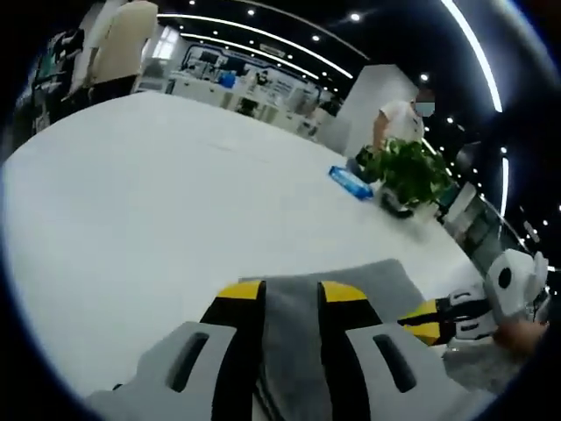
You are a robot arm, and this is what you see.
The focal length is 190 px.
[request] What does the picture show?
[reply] A wide-angle view of a robot gripper over a grey cloth on a white table in an office.
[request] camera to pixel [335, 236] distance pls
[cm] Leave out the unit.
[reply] 34.4
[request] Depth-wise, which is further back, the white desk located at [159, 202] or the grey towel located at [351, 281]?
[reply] grey towel
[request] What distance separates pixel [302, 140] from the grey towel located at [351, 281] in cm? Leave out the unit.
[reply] 88.9
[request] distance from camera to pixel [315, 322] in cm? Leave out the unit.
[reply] 17.7
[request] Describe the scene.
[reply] A gripper with yellow-tipped fingers is over a grey cloth on a large white table. A blue packet and a leafy green plant are toward the right, with a person in a white top and a face mask behind them. Another gripper is at the right edge, and an office with desks, chairs and ceiling lights is in the background.
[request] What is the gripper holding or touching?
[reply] It seems to be at a grey cloth.
